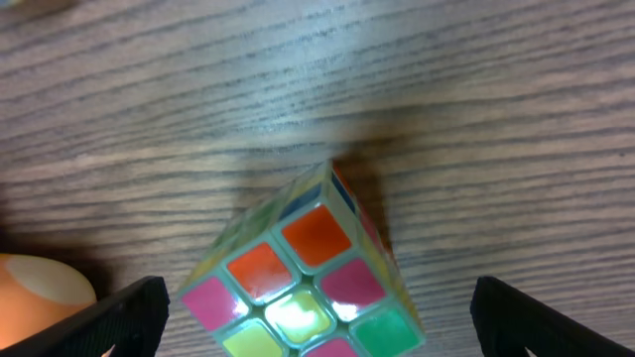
**Question:** If image x increased to the left instead, would the x of the colour cube at pixel [294, 292] minus the x of the round yellow toy at pixel [47, 292] be positive or negative?
**Answer:** negative

**Question:** Suppose a robot drags the round yellow toy at pixel [47, 292] a little to the left. Relative to the image, is that away from the centre or toward the centre?
**Answer:** away from the centre

